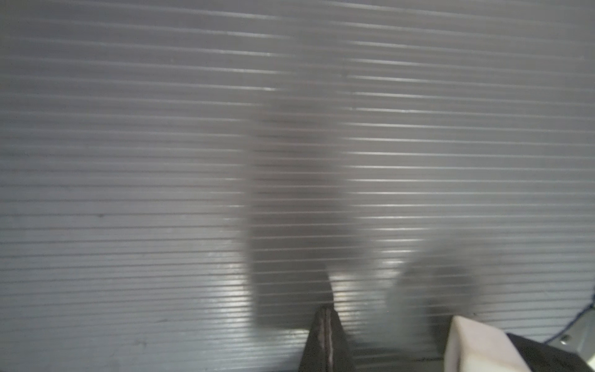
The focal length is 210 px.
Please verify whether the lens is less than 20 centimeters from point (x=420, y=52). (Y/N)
Y
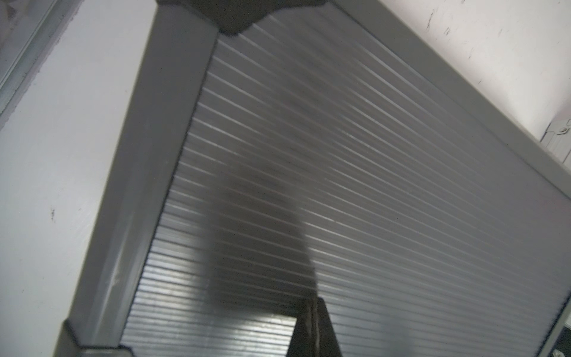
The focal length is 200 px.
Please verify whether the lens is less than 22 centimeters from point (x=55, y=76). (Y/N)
Y
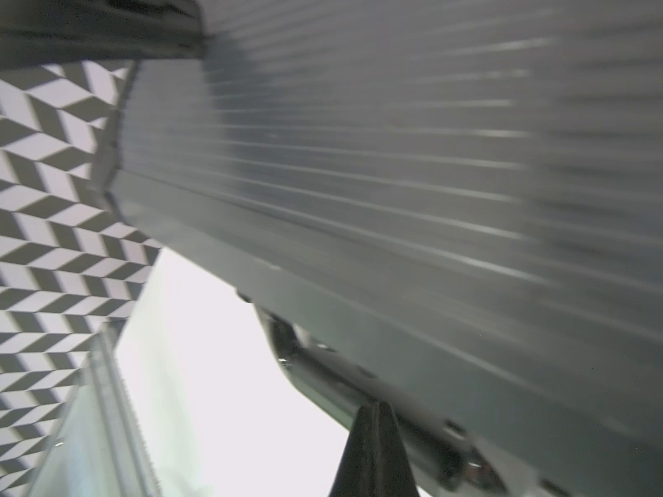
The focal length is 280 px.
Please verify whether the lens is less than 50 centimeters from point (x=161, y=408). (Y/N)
Y
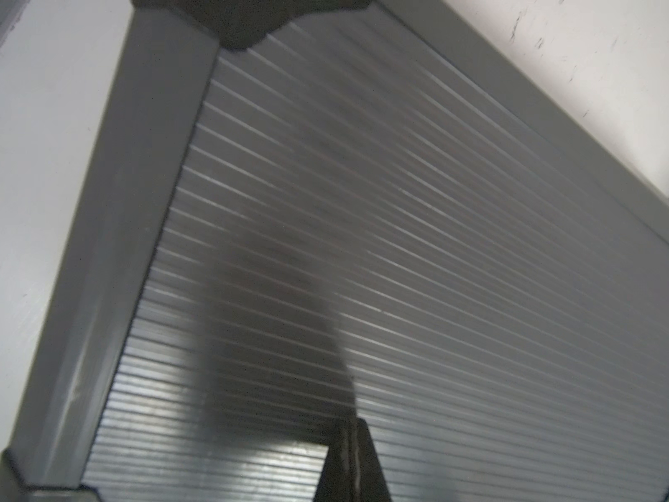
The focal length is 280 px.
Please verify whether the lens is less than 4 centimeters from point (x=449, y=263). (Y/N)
N
